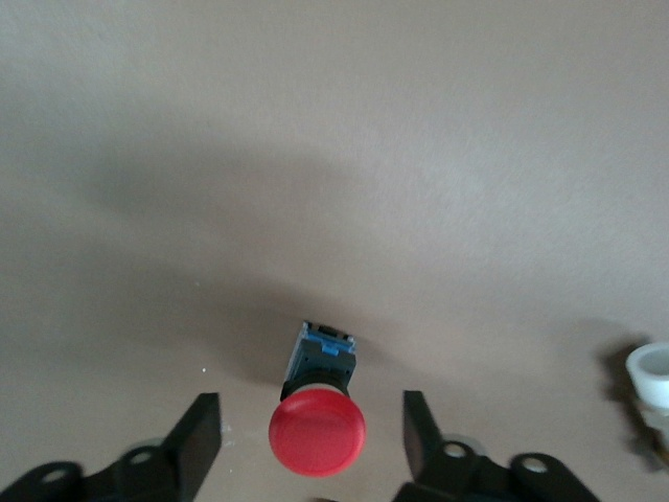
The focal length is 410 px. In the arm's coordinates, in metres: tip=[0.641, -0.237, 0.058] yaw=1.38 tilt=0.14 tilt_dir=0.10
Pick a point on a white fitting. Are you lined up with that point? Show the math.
White fitting: at (652, 379)
Going straight down, the gripper lands at: (312, 408)
Error right in the image ≈ 0.174 m
Error up in the image ≈ -0.014 m (measured parallel to the ground, though from here the point appears above the landing spot)
Image right, in the arm's axes = (cos(yaw), sin(yaw)) = (cos(1.38), sin(1.38)) = (0.190, 0.982)
Image up, in the arm's axes = (-sin(yaw), cos(yaw)) = (-0.982, 0.190)
Move = error right × image right + error up × image up = 0.174 × (0.190, 0.982) + (-0.014) × (-0.982, 0.190) = (0.047, 0.168) m
Target = tip + move = (0.641, -0.237) + (0.047, 0.168) = (0.688, -0.069) m
Length of the move = √(0.047² + 0.168²) = 0.174 m
Lined up (within 0.02 m)? 0.174 ≥ 0.02, so no
